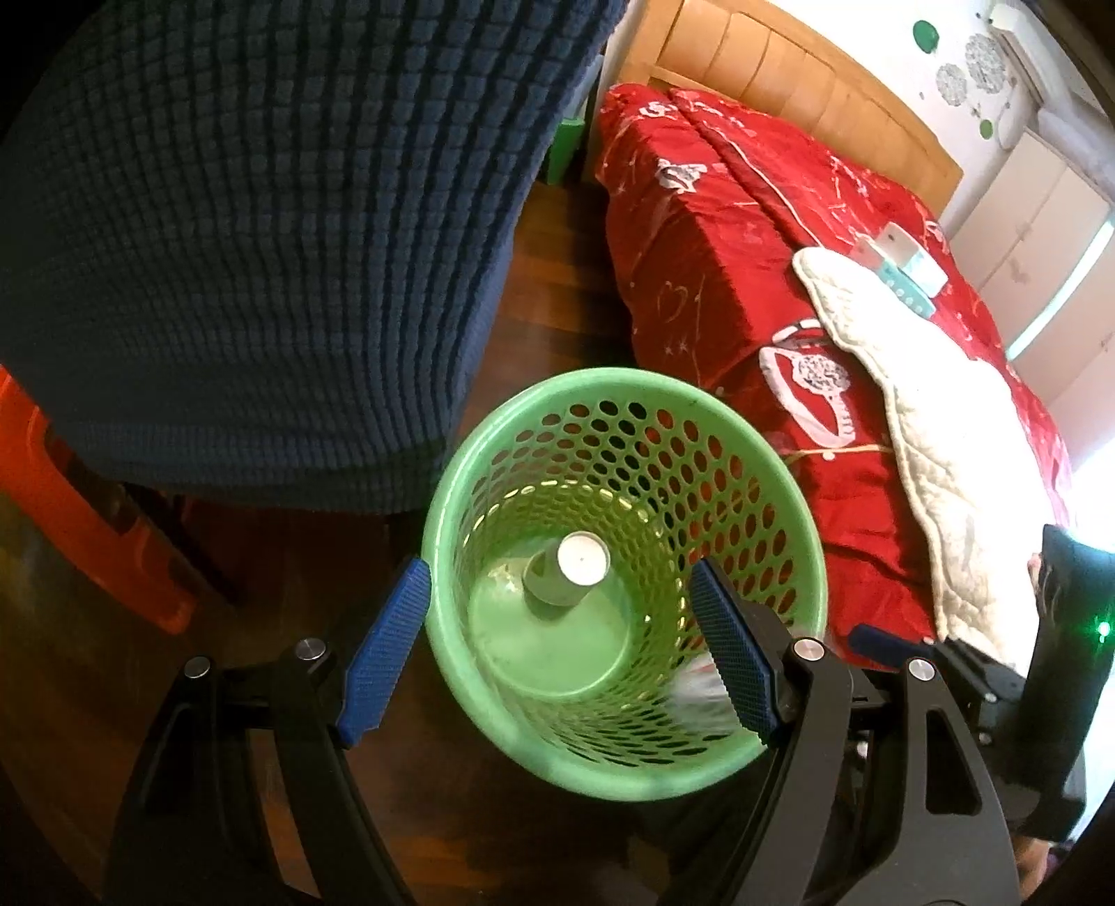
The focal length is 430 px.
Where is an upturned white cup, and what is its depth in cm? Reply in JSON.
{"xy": [568, 576], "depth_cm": 37.4}
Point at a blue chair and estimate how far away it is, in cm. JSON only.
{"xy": [244, 244], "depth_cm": 8.9}
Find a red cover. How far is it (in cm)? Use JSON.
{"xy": [732, 244], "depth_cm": 51.1}
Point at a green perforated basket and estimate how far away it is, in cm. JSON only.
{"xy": [802, 558], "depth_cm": 26.5}
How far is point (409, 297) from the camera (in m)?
0.13
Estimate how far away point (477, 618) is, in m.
0.41
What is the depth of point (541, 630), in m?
0.42
